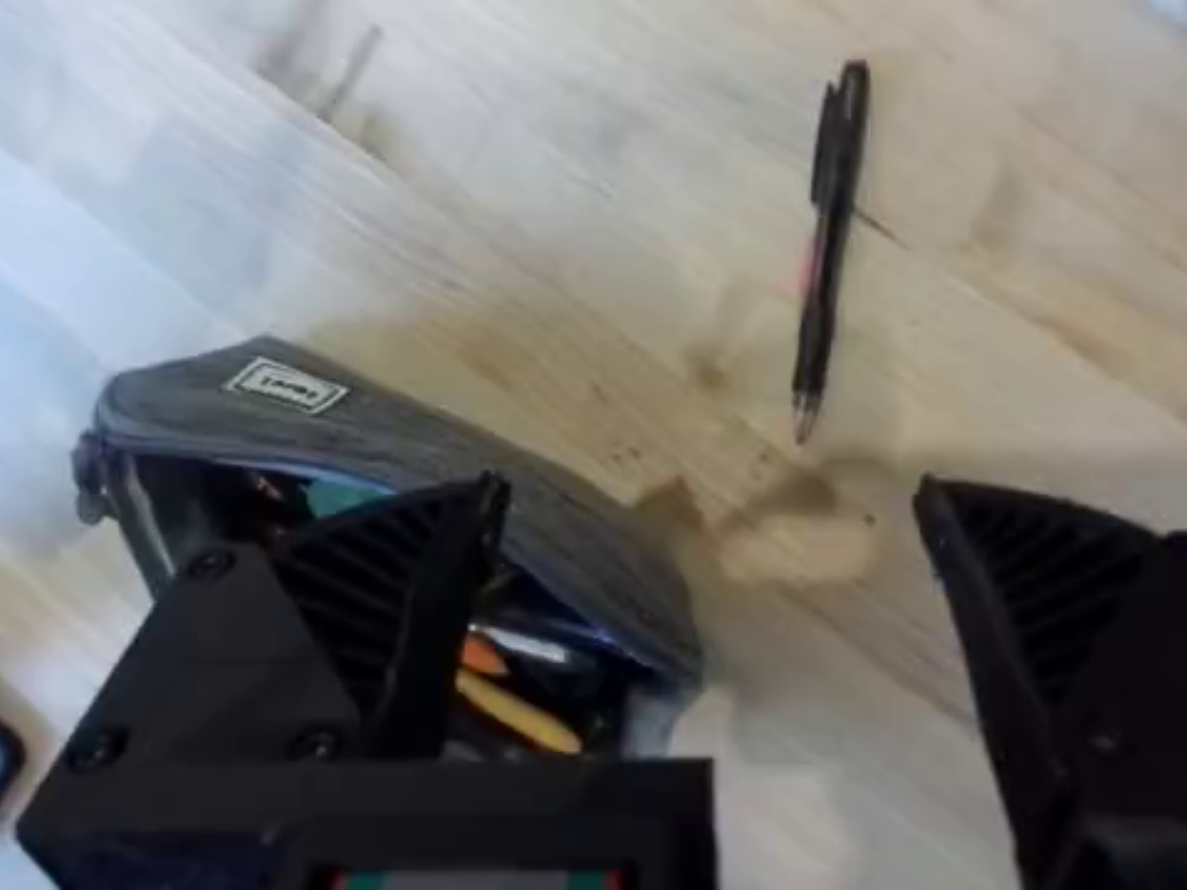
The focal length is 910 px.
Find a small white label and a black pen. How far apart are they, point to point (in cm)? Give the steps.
Small white label: pixel (265, 379), depth ~ 33.0 cm
Black pen: pixel (844, 119), depth ~ 34.5 cm
Offset across the image ~ 23.6 cm
Depth offset = 34.5 - 33.0 = 1.5 cm
Total distance = sqrt(offset across the image**2 + depth offset**2) = sqrt(23.6**2 + 1.5**2) = 23.6 cm
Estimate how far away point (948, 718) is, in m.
0.332
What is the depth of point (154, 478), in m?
0.289
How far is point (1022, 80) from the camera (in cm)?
34.0
